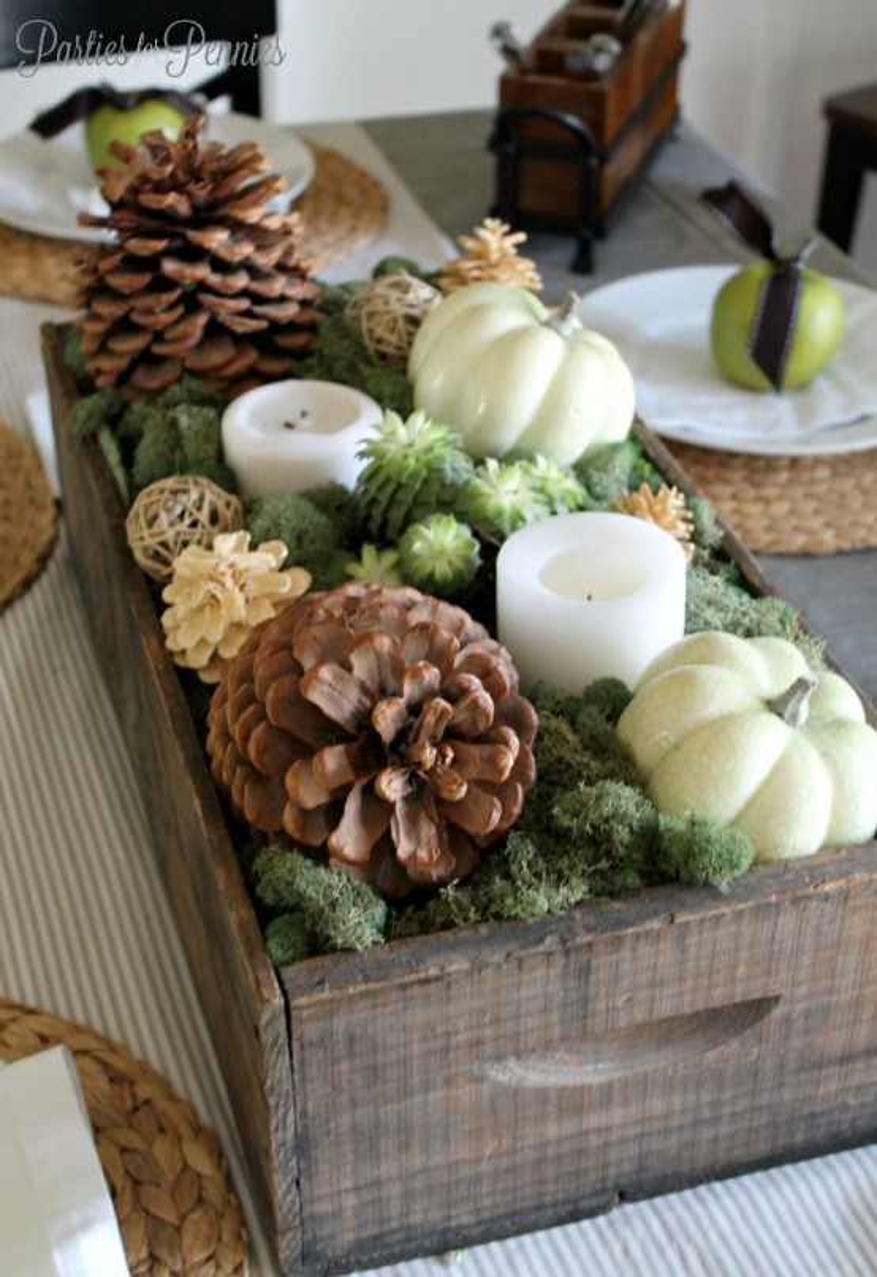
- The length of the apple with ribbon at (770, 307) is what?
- Approx. 114 millimeters.
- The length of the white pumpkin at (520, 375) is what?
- Approx. 98 millimeters.
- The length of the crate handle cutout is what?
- Approx. 109 millimeters.
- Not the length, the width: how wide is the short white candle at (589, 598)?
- Approx. 75 millimeters.
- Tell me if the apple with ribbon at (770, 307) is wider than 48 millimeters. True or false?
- True.
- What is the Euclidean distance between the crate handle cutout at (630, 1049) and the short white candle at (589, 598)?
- Approx. 178 millimeters.
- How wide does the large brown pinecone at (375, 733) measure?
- Approx. 112 millimeters.
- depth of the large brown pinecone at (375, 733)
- Approx. 916 millimeters.
